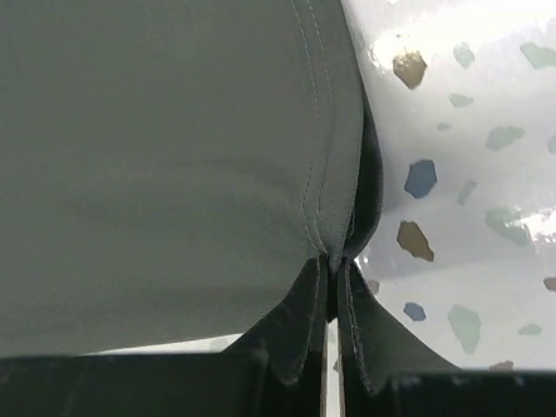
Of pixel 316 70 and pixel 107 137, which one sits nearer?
pixel 316 70

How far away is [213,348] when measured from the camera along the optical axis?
24.2cm

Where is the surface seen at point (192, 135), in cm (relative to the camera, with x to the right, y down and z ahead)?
(-3.6, -3.1, 21.7)

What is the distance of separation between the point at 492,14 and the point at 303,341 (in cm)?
14.5

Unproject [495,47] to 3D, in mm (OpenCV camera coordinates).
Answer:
(79, -59, 171)

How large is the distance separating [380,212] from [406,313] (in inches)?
1.80

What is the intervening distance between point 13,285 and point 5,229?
3.0 cm

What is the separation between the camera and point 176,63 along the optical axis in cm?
21.4

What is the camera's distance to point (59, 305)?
263mm

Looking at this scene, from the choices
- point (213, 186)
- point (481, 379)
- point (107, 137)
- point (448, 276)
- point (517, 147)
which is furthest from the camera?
point (107, 137)

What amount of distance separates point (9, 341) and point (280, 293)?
165 millimetres

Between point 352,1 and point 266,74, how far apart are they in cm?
4.3

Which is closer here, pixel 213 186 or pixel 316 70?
pixel 316 70

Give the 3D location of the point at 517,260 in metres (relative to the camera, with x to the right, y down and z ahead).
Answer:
(0.093, 0.020, 0.183)

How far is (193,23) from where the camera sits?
0.206 meters

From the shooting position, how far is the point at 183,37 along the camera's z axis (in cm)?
20.9

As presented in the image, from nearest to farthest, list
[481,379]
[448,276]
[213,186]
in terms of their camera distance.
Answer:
1. [481,379]
2. [448,276]
3. [213,186]

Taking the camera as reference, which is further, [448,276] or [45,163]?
[45,163]

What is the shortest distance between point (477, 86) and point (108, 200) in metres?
0.170

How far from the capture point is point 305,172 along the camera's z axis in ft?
0.635

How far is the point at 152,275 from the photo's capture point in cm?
23.6

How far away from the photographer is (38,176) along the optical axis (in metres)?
0.256

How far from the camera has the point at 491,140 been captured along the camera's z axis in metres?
0.178
